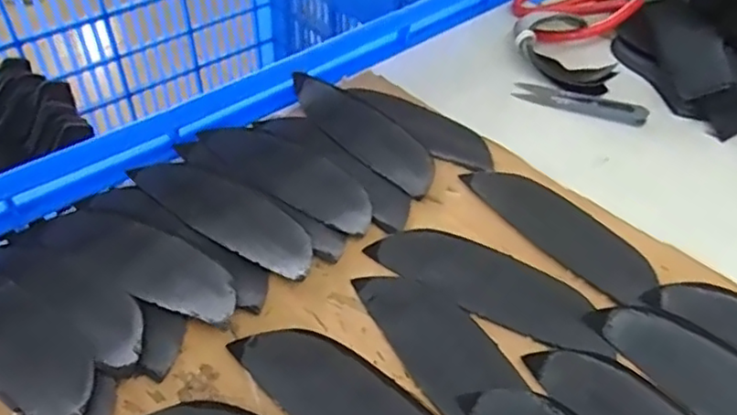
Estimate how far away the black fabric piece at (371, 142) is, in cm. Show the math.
Endpoints: (293, 83), (432, 179)
Actual size: about 12.1 cm
Size in pixels = sqrt((432 - 293)^2 + (179 - 83)^2) = 169 px
Focal length: about 630 px
Depth = focal length * actual size / size in pixels = 630 * 12.1 / 169 = 45.1 cm
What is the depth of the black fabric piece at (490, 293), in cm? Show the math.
Endpoints: (369, 248), (614, 353)
Actual size: about 15.4 cm
Size in pixels = sqrt((614 - 369)^2 + (353 - 248)^2) = 267 px
Depth = focal length * actual size / size in pixels = 630 * 15.4 / 267 = 36.3 cm
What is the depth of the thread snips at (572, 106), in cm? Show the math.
Endpoints: (516, 87), (648, 116)
Actual size: about 10.7 cm
Size in pixels = sqrt((648 - 516)^2 + (116 - 87)^2) = 135 px
Depth = focal length * actual size / size in pixels = 630 * 10.7 / 135 = 49.9 cm
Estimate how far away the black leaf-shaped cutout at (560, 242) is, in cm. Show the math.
Endpoints: (462, 176), (639, 304)
Actual size: about 13.7 cm
Size in pixels = sqrt((639 - 462)^2 + (304 - 176)^2) = 218 px
Depth = focal length * actual size / size in pixels = 630 * 13.7 / 218 = 39.6 cm
